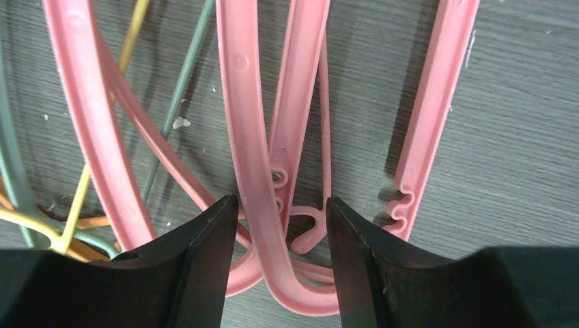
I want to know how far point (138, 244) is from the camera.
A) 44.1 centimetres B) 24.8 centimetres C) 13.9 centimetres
C
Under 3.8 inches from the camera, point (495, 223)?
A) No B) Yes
A
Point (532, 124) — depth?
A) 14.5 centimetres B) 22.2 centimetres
A
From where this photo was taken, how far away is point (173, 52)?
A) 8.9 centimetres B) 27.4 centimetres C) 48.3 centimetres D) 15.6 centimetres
D
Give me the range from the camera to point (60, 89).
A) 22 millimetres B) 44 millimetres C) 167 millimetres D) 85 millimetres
C
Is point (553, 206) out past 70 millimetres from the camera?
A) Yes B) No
A
